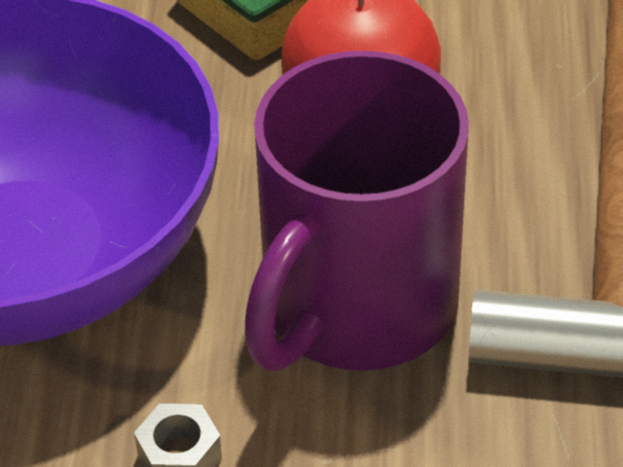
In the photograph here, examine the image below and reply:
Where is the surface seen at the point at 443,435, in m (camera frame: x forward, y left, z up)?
(0.661, -0.046, -0.071)

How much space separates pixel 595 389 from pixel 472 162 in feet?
0.39

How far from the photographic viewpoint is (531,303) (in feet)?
2.19

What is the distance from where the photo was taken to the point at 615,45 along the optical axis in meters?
0.76

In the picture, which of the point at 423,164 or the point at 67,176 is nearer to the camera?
the point at 423,164

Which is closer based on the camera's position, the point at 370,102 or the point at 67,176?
the point at 370,102

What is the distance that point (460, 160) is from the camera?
63.1cm

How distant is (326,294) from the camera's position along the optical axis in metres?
0.65

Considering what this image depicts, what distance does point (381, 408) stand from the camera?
66.9cm

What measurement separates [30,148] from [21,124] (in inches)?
0.41

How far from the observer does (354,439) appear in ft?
2.17

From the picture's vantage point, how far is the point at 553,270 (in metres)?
0.71

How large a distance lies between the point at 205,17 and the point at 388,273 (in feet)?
0.67

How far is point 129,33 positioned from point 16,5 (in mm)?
47

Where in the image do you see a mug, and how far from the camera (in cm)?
(353, 246), 63.1 cm

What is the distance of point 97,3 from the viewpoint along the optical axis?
729 millimetres

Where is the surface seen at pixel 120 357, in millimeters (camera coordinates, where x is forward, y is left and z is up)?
(687, 70, -45)
